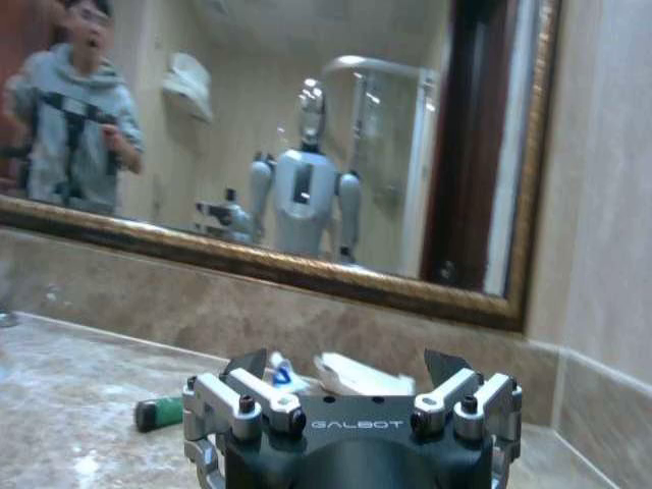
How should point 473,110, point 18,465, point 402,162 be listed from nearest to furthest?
point 18,465 < point 473,110 < point 402,162

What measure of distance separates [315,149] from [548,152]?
1006mm

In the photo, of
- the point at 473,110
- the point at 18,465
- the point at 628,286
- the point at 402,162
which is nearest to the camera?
the point at 18,465

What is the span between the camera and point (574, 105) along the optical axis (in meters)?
0.670

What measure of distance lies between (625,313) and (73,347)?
3.069 ft

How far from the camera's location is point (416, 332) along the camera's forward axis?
2.159ft

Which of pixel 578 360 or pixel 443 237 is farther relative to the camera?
pixel 443 237

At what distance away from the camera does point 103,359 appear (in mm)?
569

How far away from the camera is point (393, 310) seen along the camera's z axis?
0.662 metres

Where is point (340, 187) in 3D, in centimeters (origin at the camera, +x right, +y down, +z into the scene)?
(4.9, -21.3, 152.3)

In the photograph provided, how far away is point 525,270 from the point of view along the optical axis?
2.116 feet

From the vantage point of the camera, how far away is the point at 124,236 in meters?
0.668

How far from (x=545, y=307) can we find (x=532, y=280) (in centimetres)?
4.9

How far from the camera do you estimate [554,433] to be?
2.073 ft

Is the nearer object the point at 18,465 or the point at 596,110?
the point at 18,465

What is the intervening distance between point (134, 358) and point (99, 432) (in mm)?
222

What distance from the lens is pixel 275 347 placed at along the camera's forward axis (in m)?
0.663

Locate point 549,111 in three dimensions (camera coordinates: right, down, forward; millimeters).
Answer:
(439, -208, 663)

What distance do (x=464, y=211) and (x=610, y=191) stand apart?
3.545ft

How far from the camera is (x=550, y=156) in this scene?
2.187 ft

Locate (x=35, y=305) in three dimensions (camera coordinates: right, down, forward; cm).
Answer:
(-61.0, 8.6, 68.3)

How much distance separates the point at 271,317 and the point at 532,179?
1.814 ft

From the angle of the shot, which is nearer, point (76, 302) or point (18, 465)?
point (18, 465)
